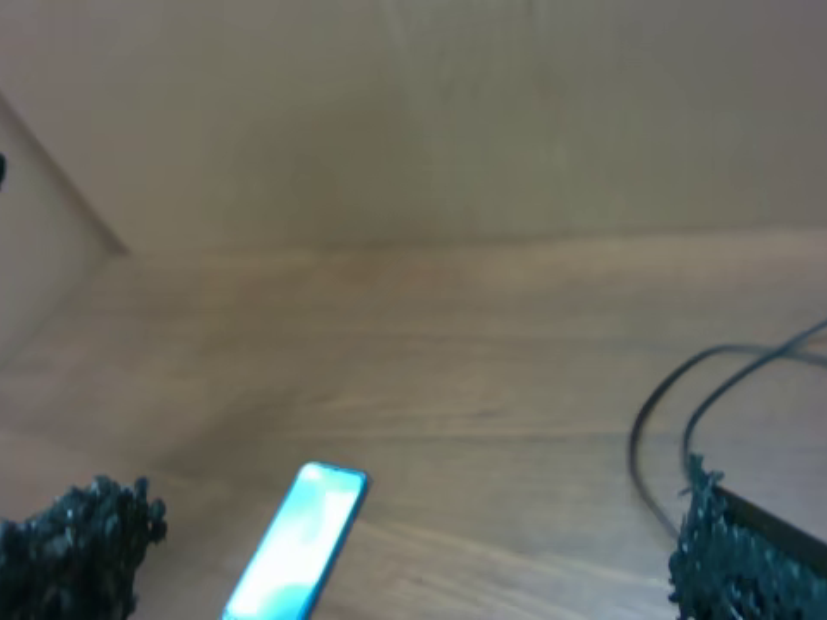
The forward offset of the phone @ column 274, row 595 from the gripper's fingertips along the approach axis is 245 millimetres.
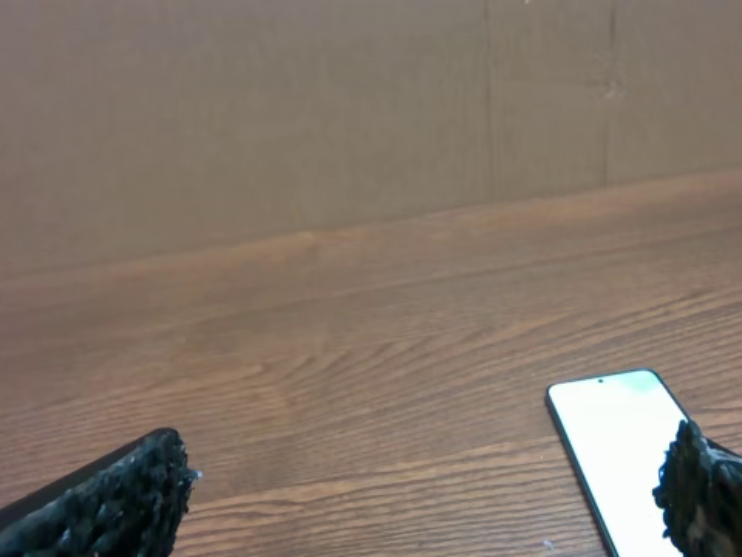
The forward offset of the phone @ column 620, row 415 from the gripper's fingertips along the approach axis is 167 millimetres.
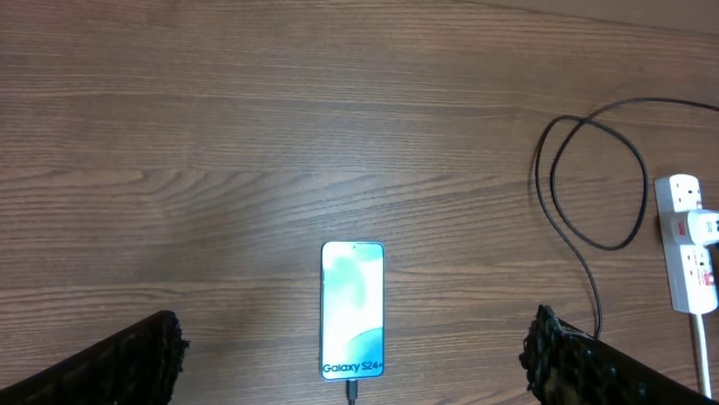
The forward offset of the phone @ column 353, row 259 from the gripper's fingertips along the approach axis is 294 millimetres.
